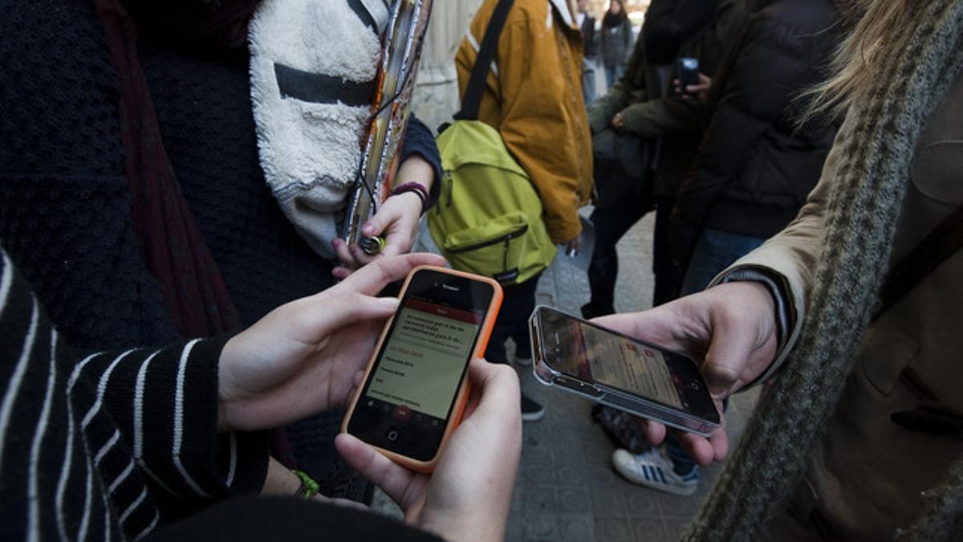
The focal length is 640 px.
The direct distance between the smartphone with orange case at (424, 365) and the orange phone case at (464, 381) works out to 32 mm.
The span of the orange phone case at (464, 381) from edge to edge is 56 mm.
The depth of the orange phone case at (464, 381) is 355 mm.
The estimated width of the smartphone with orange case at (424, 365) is 58 mm.
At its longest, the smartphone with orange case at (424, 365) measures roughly 115 mm.
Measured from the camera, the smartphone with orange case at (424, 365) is 375 mm away.
